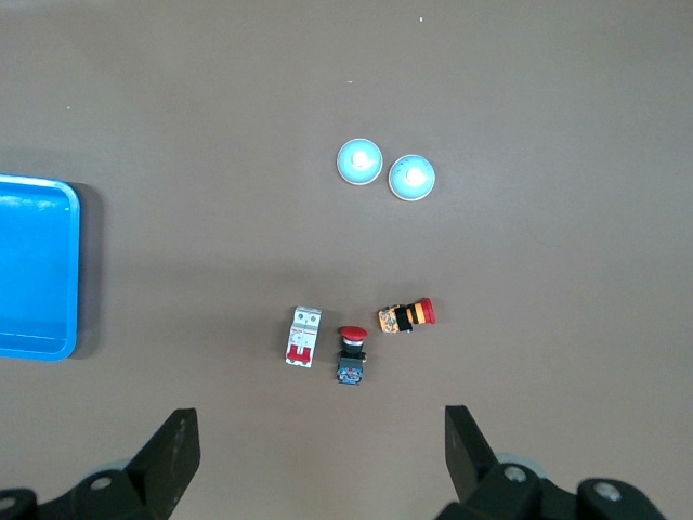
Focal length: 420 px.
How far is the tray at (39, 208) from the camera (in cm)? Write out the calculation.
Actual span ≈ 25.9 cm
Opposite edges: (40, 179), (40, 360)
Apparent span = 360 − 179 = 181 px
Distance from the camera = focal length × actual span ÷ apparent span = 420 × 25.9 ÷ 181 = 60.1 cm
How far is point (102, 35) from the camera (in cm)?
58.4
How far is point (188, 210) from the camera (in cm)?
60.7
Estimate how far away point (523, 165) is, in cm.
59.0
